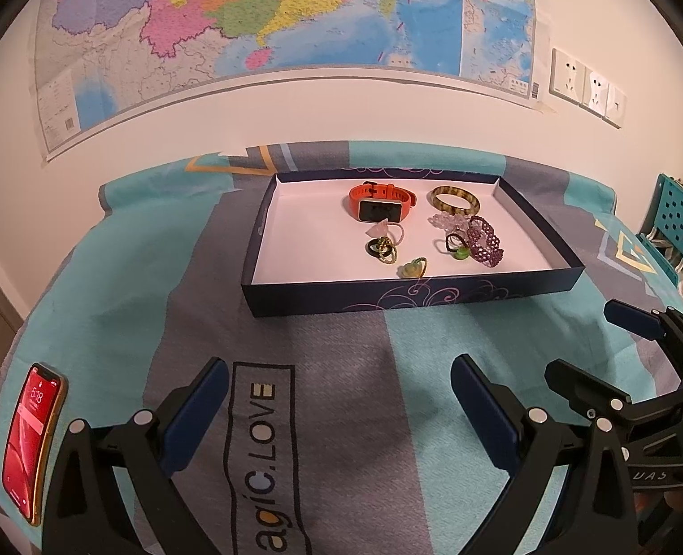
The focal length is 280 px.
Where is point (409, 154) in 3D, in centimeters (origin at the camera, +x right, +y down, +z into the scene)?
(9.6, -17.4, 35.5)

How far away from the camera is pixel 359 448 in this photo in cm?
12.6

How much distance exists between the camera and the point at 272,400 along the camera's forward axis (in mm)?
145

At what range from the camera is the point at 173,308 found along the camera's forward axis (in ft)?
0.63

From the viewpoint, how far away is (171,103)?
0.29 meters

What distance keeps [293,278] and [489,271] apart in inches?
6.75

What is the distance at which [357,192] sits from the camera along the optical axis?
11.61 inches

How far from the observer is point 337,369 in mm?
162

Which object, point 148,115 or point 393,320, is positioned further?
point 148,115

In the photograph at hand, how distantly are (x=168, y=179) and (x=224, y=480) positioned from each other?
1.325ft

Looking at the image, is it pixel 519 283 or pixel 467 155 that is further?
pixel 467 155

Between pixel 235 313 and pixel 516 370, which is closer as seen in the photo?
pixel 516 370

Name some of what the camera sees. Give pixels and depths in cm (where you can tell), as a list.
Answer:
- map (269,36)
- shallow dark-blue box (408,296): 18.6 cm
- orange smartwatch (379,202): 25.5 cm
- purple bead bracelet (485,242)
- teal perforated rack (673,207)
- red phone (32,440)

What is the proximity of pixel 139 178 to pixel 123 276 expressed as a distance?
0.22 meters

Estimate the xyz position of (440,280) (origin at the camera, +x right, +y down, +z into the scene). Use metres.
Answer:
(0.066, 0.002, 0.177)

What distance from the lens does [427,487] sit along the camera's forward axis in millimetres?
107

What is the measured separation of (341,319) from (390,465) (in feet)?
0.34

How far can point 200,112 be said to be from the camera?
30.6cm
